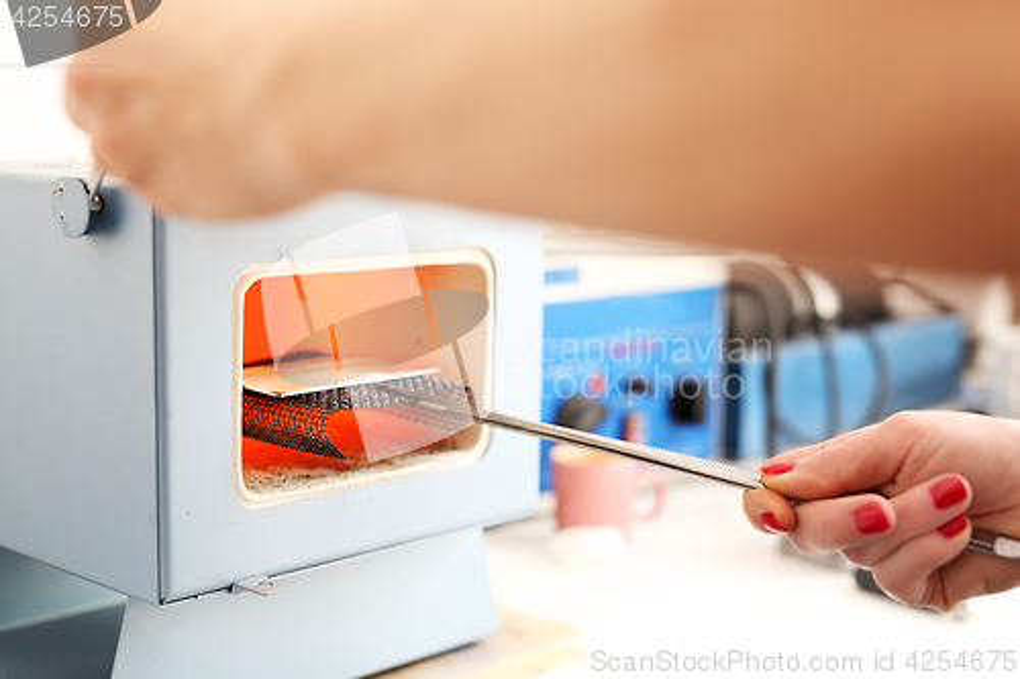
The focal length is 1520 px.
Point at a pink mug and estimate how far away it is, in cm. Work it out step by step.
Pixel: (600, 488)
Endpoints: (553, 480), (664, 502)
Size in the image = sqrt((664 - 553)^2 + (502 - 480)^2) = 113 px
Real size ≈ 11.3 cm
Distance from the camera = focal length * real size / size in the image = 1520 * 11.3 / 113 = 152.0 cm
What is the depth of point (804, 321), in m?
1.94
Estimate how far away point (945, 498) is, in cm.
93.0
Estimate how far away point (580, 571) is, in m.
1.47
